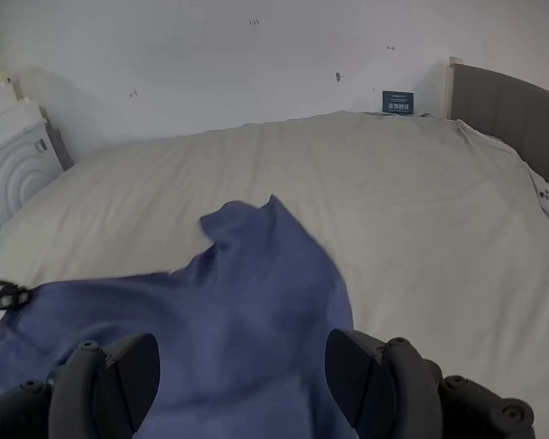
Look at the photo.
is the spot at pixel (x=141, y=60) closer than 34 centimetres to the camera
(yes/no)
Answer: no
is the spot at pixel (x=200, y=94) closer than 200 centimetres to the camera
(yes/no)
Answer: yes
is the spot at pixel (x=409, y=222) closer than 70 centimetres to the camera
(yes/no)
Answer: yes
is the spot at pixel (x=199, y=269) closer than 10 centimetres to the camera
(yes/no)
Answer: no
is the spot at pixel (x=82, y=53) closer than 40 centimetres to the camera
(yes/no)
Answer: no
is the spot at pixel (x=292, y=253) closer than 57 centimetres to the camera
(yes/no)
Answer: yes
